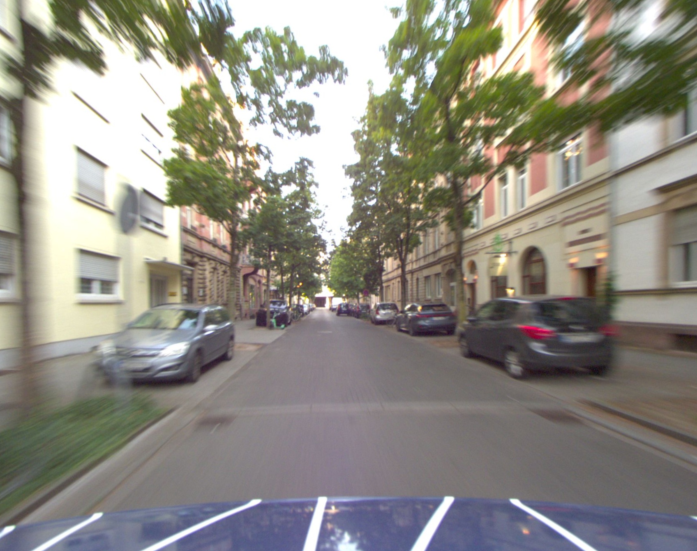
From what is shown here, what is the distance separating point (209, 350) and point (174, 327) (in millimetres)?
1950

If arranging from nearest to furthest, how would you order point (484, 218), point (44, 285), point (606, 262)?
point (44, 285) < point (606, 262) < point (484, 218)

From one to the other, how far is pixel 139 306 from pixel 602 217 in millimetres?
15336

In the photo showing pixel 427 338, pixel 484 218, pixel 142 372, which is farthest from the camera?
pixel 484 218

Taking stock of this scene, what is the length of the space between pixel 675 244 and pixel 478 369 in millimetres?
5646

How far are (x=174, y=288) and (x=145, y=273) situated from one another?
3.03 meters

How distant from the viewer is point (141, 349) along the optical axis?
6196 millimetres

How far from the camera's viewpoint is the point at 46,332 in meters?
8.35

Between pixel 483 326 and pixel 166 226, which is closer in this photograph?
pixel 483 326

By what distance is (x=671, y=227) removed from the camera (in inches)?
382

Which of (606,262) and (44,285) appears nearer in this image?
(44,285)

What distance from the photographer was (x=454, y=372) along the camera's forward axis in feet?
27.8

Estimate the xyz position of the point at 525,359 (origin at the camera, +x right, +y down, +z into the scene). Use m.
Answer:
(3.11, 1.53, 6.83)

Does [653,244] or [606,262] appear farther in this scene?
[606,262]

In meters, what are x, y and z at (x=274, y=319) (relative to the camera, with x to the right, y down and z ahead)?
(-4.34, 2.54, 20.76)

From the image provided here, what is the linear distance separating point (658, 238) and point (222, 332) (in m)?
10.9

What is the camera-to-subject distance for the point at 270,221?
12369 mm

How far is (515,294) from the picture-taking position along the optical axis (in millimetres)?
16656

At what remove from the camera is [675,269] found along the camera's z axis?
962 cm

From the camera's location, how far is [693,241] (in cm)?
924

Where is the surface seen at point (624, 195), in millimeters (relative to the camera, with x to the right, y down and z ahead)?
(7457, -2102, 11072)

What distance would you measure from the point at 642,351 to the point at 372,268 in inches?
959

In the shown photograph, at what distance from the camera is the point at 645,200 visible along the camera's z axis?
10.4 metres
